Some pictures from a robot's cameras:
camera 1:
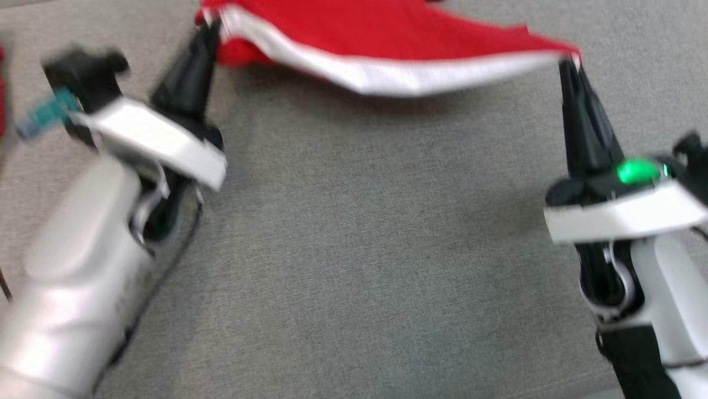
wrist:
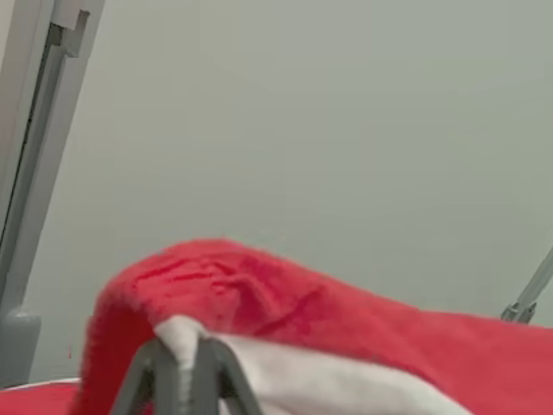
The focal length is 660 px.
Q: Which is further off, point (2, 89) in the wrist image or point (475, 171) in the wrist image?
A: point (475, 171) in the wrist image
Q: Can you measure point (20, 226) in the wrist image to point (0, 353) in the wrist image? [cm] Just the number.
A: 12.7
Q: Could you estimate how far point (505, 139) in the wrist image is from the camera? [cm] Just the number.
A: 91.1
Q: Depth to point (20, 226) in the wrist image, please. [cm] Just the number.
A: 51.9
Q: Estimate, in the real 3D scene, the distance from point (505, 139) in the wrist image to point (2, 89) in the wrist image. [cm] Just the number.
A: 66.6
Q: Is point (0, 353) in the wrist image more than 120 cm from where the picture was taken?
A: nope
